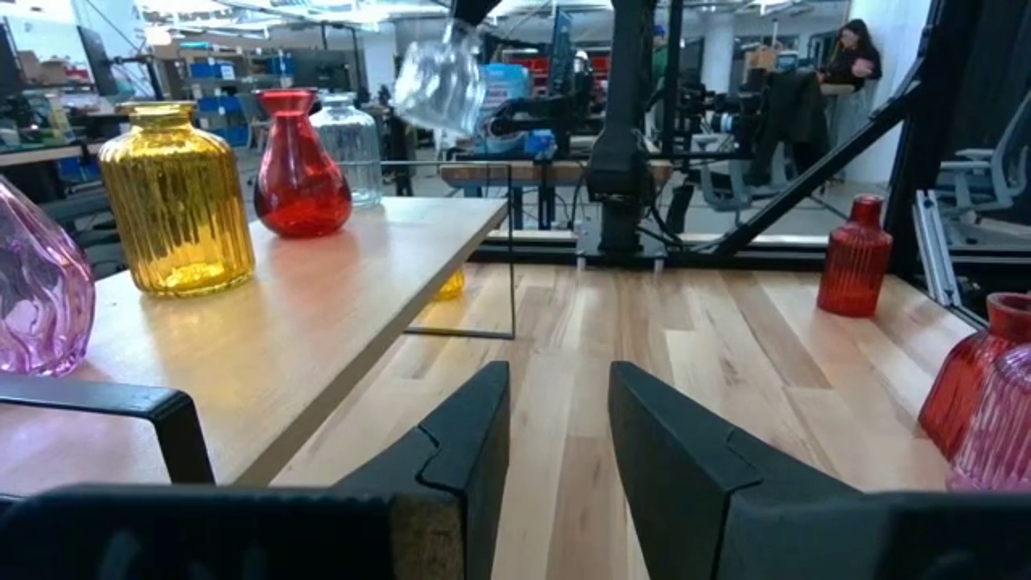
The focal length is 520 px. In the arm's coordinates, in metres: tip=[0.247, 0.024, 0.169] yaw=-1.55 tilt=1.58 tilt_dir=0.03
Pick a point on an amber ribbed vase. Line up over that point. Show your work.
Amber ribbed vase: at (166, 163)
Going straight down, the gripper lands: below the picture
Error right in the picture ≈ -0.178 m
Error up in the picture ≈ 0.154 m
Picture right, in the arm's axes = (cos(yaw), sin(yaw)) = (cos(-1.55), sin(-1.55)) = (0.021, -1.000)
Picture up, in the arm's axes = (-sin(yaw), cos(yaw)) = (1.000, 0.021)
Move = error right · picture right + error up · picture up = -0.178 · (0.021, -1.000) + 0.154 · (1.000, 0.021) = (0.150, 0.181) m
New position = tip + move = (0.247, 0.024) + (0.150, 0.181) = (0.397, 0.205) m
Length of the move = √(0.150² + 0.181²) = 0.235 m
Lined up before the move (within 0.02 m)? 0.235 ≥ 0.02, so no
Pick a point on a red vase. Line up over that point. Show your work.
Red vase: at (302, 192)
Going straight down, the gripper lands: below the picture
Error right in the picture ≈ -0.164 m
Error up in the picture ≈ 0.268 m
Picture right, in the arm's axes = (cos(yaw), sin(yaw)) = (cos(-1.55), sin(-1.55)) = (0.021, -1.000)
Picture up, in the arm's axes = (-sin(yaw), cos(yaw)) = (1.000, 0.021)
Move = error right · picture right + error up · picture up = -0.164 · (0.021, -1.000) + 0.268 · (1.000, 0.021) = (0.265, 0.170) m
New position = tip + move = (0.247, 0.024) + (0.265, 0.170) = (0.512, 0.194) m
Length of the move = √(0.265² + 0.170²) = 0.315 m
Lined up before the move (within 0.02 m)? 0.315 ≥ 0.02, so no
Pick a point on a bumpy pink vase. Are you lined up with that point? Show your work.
Bumpy pink vase: at (49, 298)
Going straight down, the gripper lands: below the picture
Error right in the picture ≈ -0.180 m
Error up in the picture ≈ 0.076 m
Picture right, in the arm's axes = (cos(yaw), sin(yaw)) = (cos(-1.55), sin(-1.55)) = (0.021, -1.000)
Picture up, in the arm's axes = (-sin(yaw), cos(yaw)) = (1.000, 0.021)
Move = error right · picture right + error up · picture up = -0.180 · (0.021, -1.000) + 0.076 · (1.000, 0.021) = (0.072, 0.182) m
New position = tip + move = (0.247, 0.024) + (0.072, 0.182) = (0.319, 0.206) m
Length of the move = √(0.072² + 0.182²) = 0.196 m
Lined up (within 0.02 m)? 0.196 ≥ 0.02, so no
